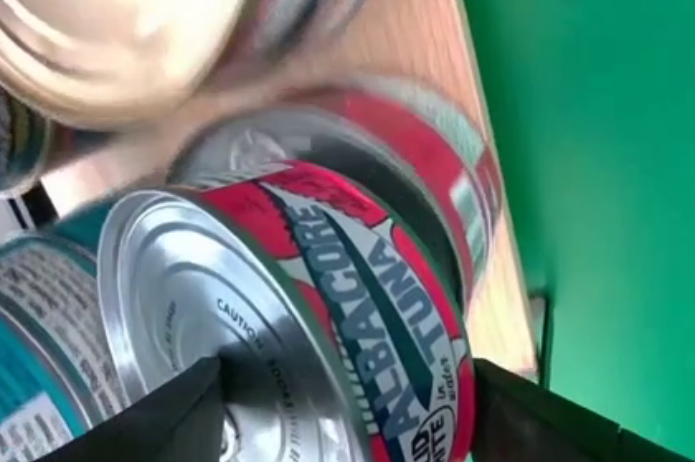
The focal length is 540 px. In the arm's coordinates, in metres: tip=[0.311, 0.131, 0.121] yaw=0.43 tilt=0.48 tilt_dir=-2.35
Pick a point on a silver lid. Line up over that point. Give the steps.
Silver lid: at (248, 431)
Where the gripper would land: (351, 379)
Error right in the picture ≈ -0.015 m
Error up in the picture ≈ -0.005 m
Picture right, in the arm's axes = (cos(yaw), sin(yaw)) = (cos(0.43), sin(0.43)) = (0.909, 0.417)
Picture up, in the arm's axes = (-sin(yaw), cos(yaw)) = (-0.417, 0.909)
Move = error right · picture right + error up · picture up = -0.015 · (0.909, 0.417) + (-0.005) · (-0.417, 0.909) = (-0.012, -0.011) m
New position = tip + move = (0.311, 0.131) + (-0.012, -0.011) = (0.299, 0.120) m
Length of the move = √((-0.012)² + (-0.011)²) = 0.016 m
Lined up before moving (within 0.02 m)? 0.016 < 0.02, so yes
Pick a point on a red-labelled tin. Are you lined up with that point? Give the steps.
Red-labelled tin: at (380, 315)
Where the gripper would land: (351, 379)
Error right in the picture ≈ 0.008 m
Error up in the picture ≈ 0.023 m
Picture right, in the arm's axes = (cos(yaw), sin(yaw)) = (cos(0.43), sin(0.43)) = (0.909, 0.417)
Picture up, in the arm's axes = (-sin(yaw), cos(yaw)) = (-0.417, 0.909)
Move = error right · picture right + error up · picture up = 0.008 · (0.909, 0.417) + 0.023 · (-0.417, 0.909) = (-0.002, 0.024) m
New position = tip + move = (0.311, 0.131) + (-0.002, 0.024) = (0.309, 0.155) m
Length of the move = √((-0.002)² + 0.024²) = 0.024 m
Lined up (within 0.02 m)? 0.024 ≥ 0.02, so no
